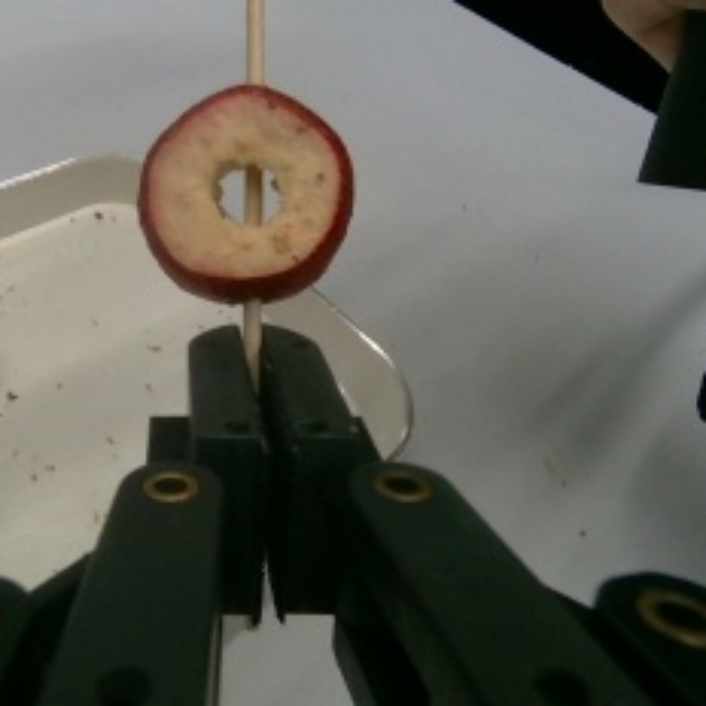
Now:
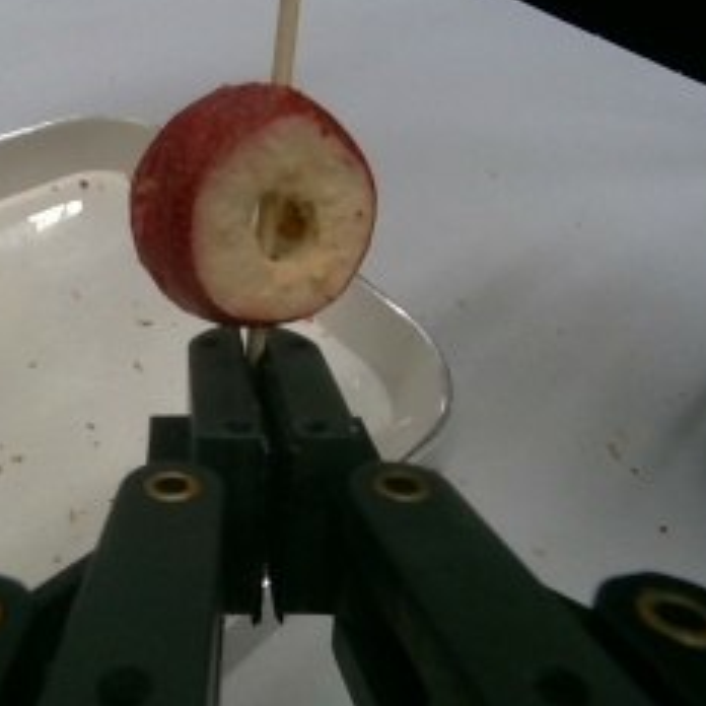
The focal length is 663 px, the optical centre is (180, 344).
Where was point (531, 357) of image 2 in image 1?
[484, 382]
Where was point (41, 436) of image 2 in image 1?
[68, 449]
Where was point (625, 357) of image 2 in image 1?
[565, 382]
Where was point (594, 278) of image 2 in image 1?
[546, 309]
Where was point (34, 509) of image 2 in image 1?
[65, 512]
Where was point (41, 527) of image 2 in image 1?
[71, 527]
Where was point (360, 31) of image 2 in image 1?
[350, 61]
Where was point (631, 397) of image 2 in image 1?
[567, 418]
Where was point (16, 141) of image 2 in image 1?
[41, 179]
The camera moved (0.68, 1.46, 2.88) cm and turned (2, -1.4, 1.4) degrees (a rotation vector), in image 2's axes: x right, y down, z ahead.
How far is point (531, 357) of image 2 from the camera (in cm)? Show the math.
Same point in image 1: (484, 382)
Lens distortion: small
Without the rotation = (484, 382) rotated by (-2, 1.4, -1.4) degrees = (506, 398)
Shift in y = 398 - 357 = 41 px
Pixels from centre = 398 - 344 = 54 px
Depth = (focal length * move down - pixels from centre * move ahead) / shift = (663 * 1.46 - 54 * 2.88) / 41 = (967.98 - 155.52) / 41 = 812.46 / 41 = 19.8 cm
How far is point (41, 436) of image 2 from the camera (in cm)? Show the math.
Same point in image 1: (68, 449)
Lens distortion: small
Without the rotation = (68, 449) rotated by (-2, 1.4, -1.4) degrees = (87, 475)
Shift in x = 87 - 41 = 46 px
Pixels from centre = 87 - 180 = -93 px
Depth = (focal length * move right - pixels from centre * move ahead) / shift = (663 * 0.68 - (-93) * 2.88) / 46 = (450.84 - (-267.84)) / 46 = 718.68 / 46 = 15.6 cm
